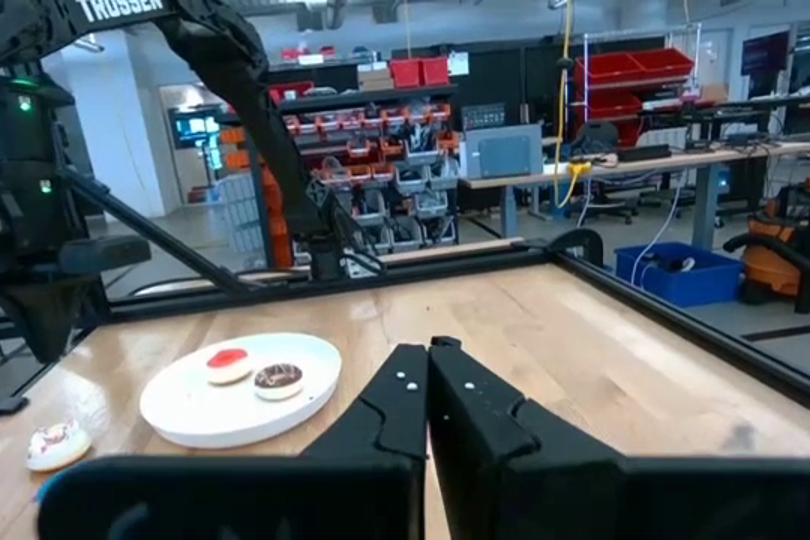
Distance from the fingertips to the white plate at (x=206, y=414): forty centimetres.
